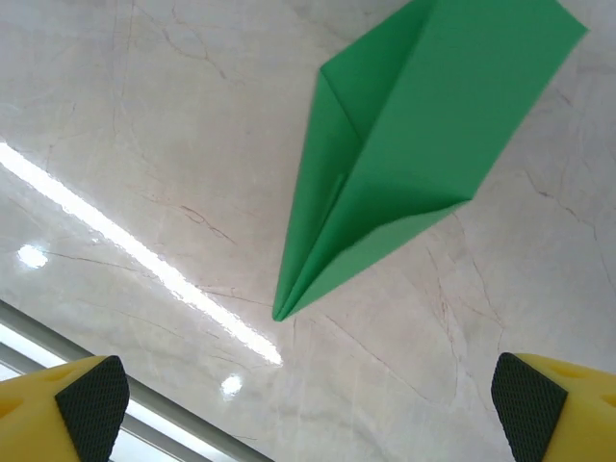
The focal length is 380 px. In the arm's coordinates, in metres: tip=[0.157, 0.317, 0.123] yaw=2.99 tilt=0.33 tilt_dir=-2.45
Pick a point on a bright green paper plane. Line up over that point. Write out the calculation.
Bright green paper plane: at (414, 144)
Spot straight below the gripper: (260, 253)
Offset right in the image ~ 0.074 m
Offset up in the image ~ 0.056 m
Image right, in the arm's axes = (cos(yaw), sin(yaw)) = (cos(2.99), sin(2.99)) = (-0.989, 0.151)
Image up, in the arm's axes = (-sin(yaw), cos(yaw)) = (-0.151, -0.989)
Move = offset right * image right + offset up * image up = 0.074 * (-0.989, 0.151) + 0.056 * (-0.151, -0.989) = (-0.082, -0.044) m
Goal = tip + move = (0.157, 0.317) + (-0.082, -0.044) = (0.075, 0.273) m
Length of the move = sqrt((-0.082)**2 + (-0.044)**2) = 0.093 m
Lined up to begin with (within 0.02 m)? 0.093 >= 0.02, so no
